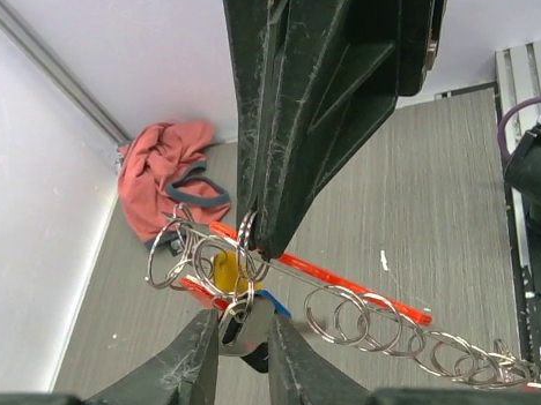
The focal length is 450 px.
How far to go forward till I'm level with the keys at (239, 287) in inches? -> 0.4 inches more.
